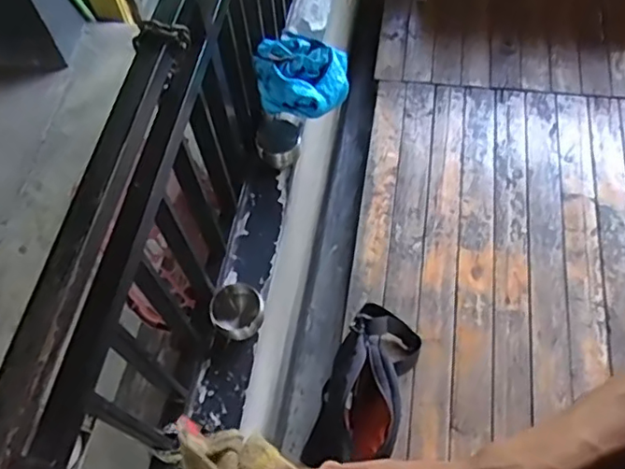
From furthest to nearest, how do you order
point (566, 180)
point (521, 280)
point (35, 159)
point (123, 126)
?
point (35, 159)
point (566, 180)
point (521, 280)
point (123, 126)

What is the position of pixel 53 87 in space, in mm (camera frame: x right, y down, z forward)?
(-998, -567, 2284)

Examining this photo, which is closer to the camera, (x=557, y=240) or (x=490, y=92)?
(x=557, y=240)

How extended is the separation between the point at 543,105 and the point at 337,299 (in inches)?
31.88

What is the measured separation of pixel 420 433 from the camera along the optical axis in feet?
4.257

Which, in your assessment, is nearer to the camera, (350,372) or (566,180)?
(350,372)

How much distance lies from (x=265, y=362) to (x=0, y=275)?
109.7 centimetres

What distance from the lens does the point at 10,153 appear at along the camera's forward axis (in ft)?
7.297

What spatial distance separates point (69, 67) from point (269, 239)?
152.4 cm

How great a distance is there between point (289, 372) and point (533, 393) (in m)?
0.575

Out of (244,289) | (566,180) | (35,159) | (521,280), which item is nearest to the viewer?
(244,289)

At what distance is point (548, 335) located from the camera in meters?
1.403

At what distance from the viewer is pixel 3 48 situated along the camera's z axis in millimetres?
2309

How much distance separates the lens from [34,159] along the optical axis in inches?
88.23

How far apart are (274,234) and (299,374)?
460 mm

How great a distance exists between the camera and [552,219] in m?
1.533

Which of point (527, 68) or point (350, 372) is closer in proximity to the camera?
point (350, 372)

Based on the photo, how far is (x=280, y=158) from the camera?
123.4 centimetres

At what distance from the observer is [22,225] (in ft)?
7.056

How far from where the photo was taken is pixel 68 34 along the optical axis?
2376mm

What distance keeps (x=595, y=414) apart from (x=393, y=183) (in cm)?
124.2

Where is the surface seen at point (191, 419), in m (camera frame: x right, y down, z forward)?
(-0.211, 0.320, 1.028)

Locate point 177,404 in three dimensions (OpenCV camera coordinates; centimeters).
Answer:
(-23.3, 29.3, 102.5)
